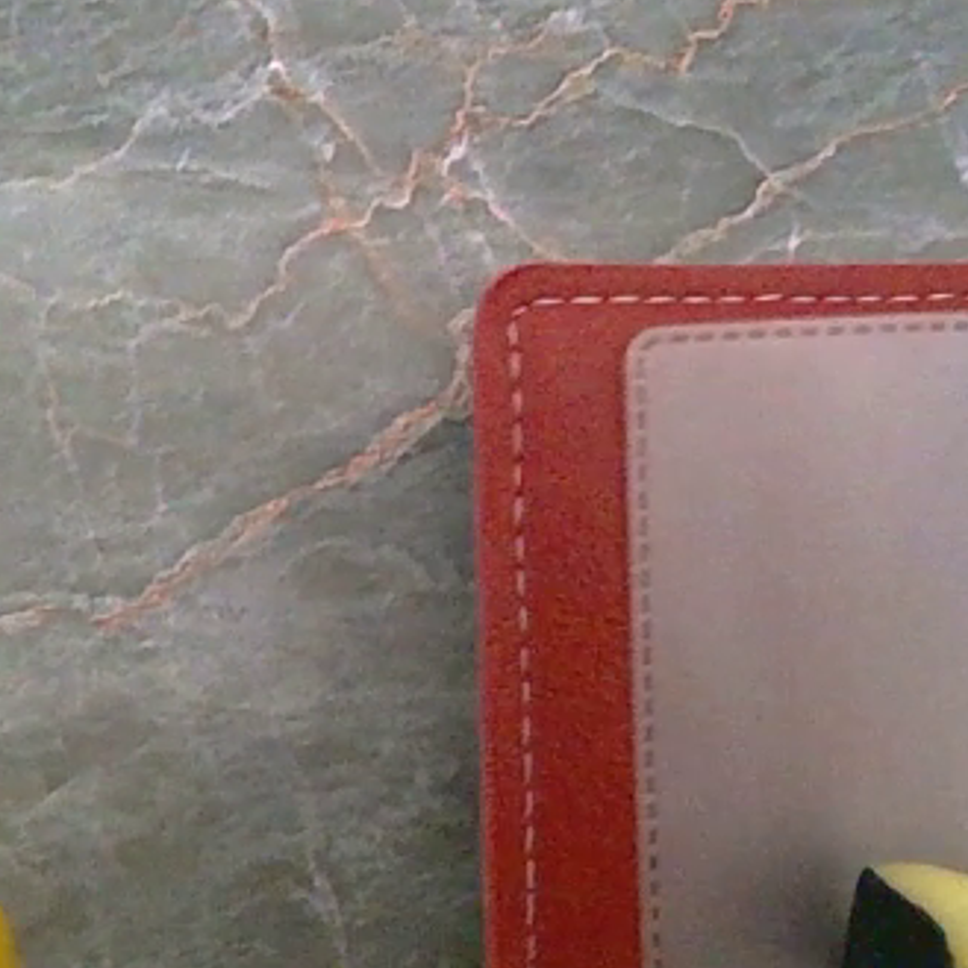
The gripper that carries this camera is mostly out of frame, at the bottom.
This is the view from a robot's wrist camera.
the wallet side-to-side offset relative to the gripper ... 4 centimeters right
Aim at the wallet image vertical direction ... Up
